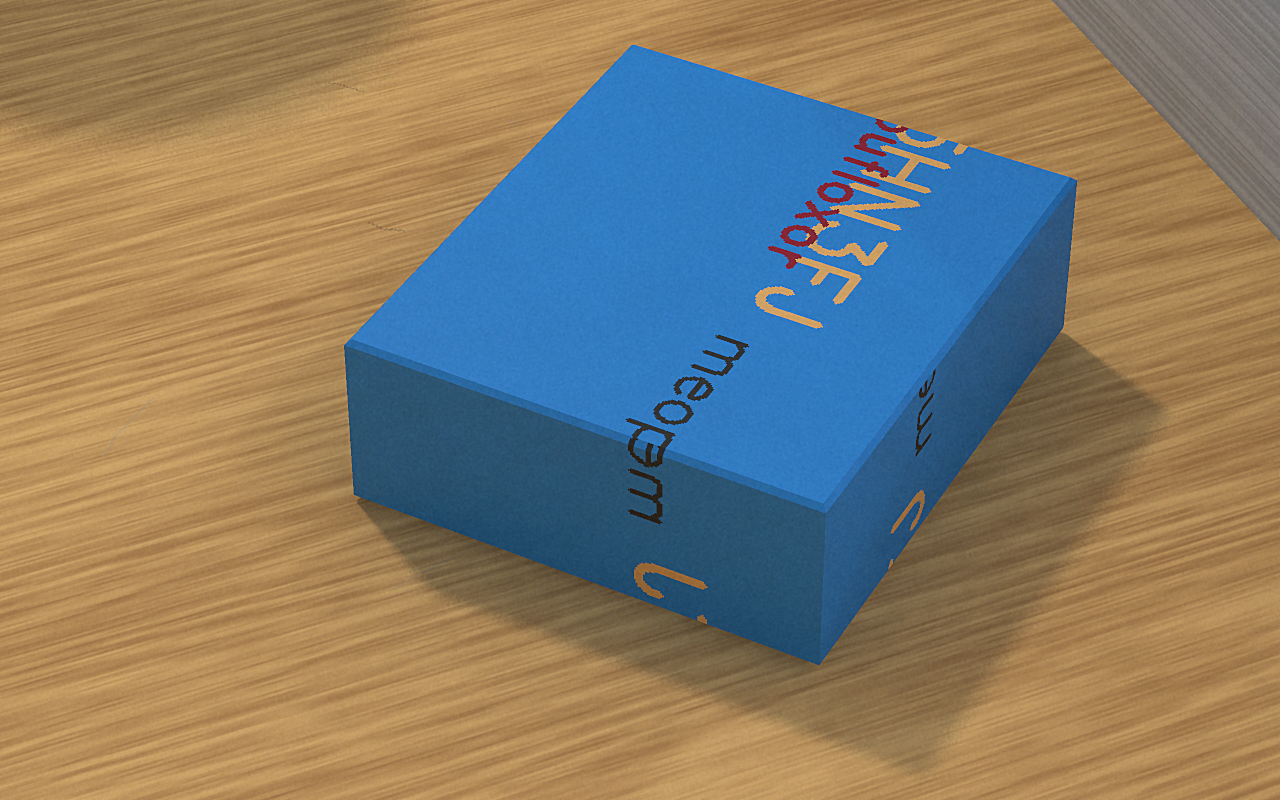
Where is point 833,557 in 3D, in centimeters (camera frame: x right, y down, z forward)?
(2.6, 2.1, 48.9)

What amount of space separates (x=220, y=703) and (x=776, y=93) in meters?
0.13

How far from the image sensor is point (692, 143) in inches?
21.35

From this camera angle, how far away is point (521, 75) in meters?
0.61

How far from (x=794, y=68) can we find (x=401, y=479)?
0.416 ft

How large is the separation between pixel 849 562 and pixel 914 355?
3.1 centimetres

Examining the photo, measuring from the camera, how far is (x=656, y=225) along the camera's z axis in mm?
527

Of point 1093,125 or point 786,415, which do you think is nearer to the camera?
point 786,415

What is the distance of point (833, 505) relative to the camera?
0.48 meters

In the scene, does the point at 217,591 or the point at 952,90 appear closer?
the point at 217,591

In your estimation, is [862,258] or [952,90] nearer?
[862,258]

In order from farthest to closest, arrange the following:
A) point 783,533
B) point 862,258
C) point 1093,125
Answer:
point 1093,125 → point 862,258 → point 783,533

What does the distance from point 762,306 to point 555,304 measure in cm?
2.9

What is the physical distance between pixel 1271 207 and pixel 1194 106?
0.080ft

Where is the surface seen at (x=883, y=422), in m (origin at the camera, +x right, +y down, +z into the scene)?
(0.033, 0.003, 0.493)

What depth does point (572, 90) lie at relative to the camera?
60.3cm

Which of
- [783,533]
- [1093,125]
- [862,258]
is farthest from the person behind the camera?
[1093,125]

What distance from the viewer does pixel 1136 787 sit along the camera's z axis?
18.94 inches

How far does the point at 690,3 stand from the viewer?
2.044ft

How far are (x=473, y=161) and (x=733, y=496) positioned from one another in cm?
12.0

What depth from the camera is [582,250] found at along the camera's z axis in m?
0.52

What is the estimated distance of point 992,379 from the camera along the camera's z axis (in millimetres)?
529

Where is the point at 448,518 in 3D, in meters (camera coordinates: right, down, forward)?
(-0.027, 0.017, 0.517)
